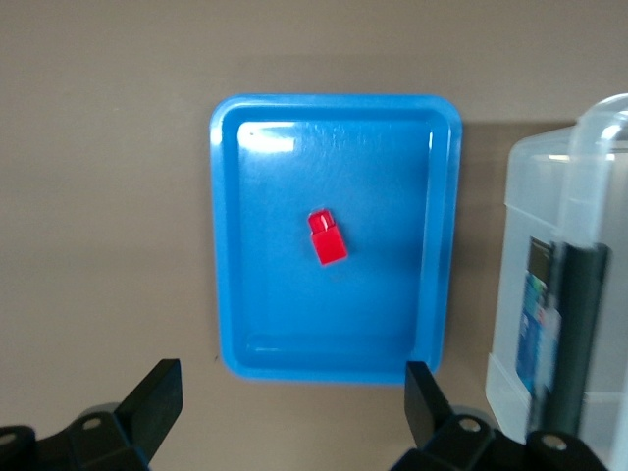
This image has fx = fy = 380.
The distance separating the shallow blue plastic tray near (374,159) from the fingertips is 31 centimeters.
